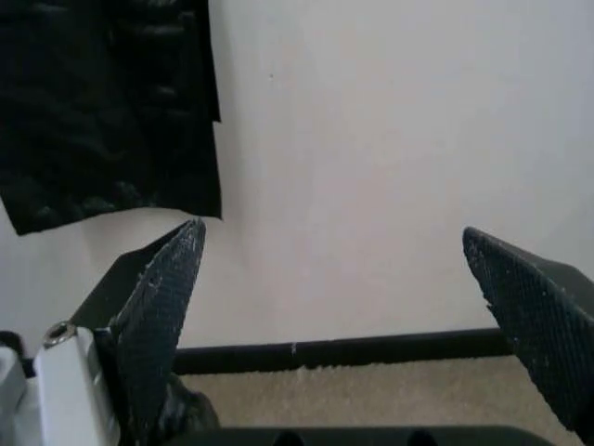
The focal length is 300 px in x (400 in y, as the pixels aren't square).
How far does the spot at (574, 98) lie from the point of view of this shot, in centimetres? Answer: 40.5
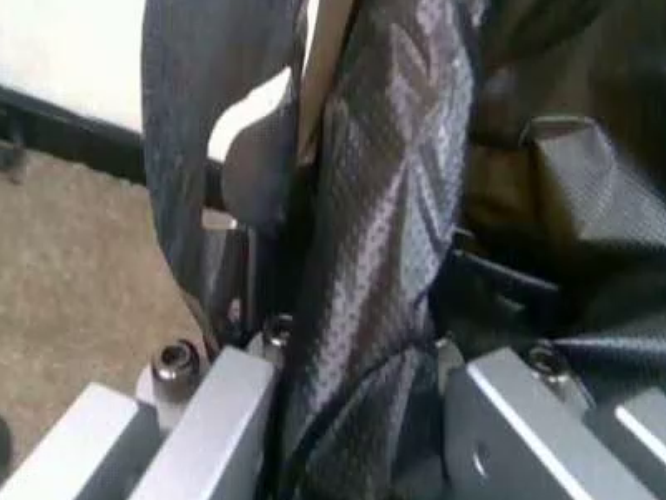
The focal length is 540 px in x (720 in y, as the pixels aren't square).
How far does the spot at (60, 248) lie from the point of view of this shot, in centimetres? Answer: 46.3
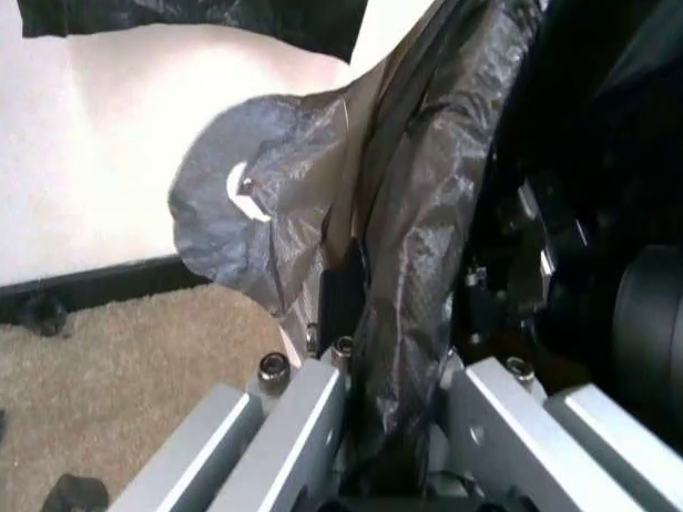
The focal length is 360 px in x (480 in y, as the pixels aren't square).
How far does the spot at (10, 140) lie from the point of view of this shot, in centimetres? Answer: 35.4
